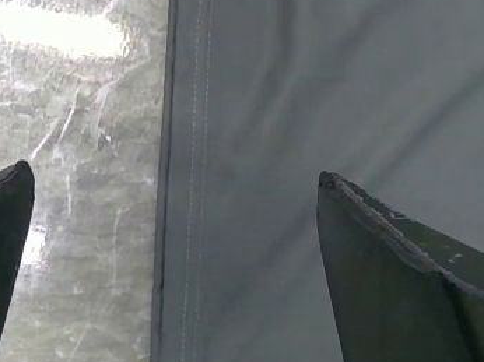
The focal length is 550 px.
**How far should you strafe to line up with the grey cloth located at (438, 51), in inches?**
right by 6 in

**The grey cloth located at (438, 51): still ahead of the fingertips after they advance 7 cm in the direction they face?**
yes

